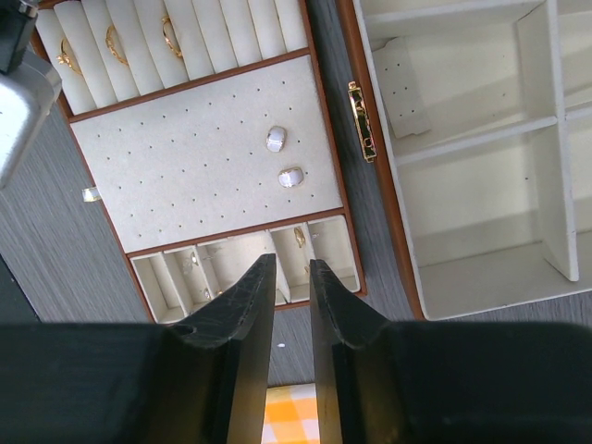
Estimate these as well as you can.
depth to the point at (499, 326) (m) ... 0.034
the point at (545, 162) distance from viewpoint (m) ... 0.188
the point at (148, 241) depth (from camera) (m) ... 0.237
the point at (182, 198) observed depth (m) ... 0.226
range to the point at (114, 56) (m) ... 0.202
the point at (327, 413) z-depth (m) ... 0.071
